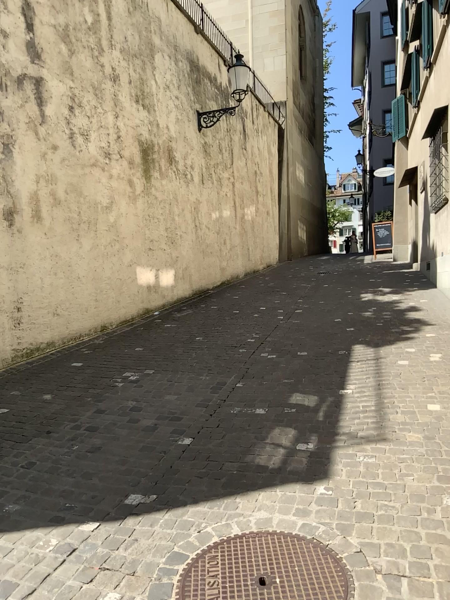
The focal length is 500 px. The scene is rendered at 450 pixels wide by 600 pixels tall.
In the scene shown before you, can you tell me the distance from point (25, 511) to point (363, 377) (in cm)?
298

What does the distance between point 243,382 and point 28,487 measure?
2274 millimetres

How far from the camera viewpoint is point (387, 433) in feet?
11.0

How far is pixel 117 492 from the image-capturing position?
9.46 feet

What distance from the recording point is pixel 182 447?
3.44m

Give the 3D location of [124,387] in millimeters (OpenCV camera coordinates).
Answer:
(-974, 847, 4793)

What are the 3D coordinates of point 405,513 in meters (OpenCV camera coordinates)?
(0.88, 1.06, 2.46)

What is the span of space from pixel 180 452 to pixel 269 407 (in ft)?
3.14

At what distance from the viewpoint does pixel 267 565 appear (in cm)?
219

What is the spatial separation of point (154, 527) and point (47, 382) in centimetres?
288

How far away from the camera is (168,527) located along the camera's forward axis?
251cm

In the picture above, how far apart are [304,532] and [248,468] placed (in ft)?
2.36

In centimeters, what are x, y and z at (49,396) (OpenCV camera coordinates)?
(-160, 89, 454)

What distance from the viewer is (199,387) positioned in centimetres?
471

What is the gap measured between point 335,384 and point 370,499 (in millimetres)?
1870

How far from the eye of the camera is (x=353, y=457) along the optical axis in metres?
3.07

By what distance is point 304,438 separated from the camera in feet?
11.2

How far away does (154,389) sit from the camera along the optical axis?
15.4 ft
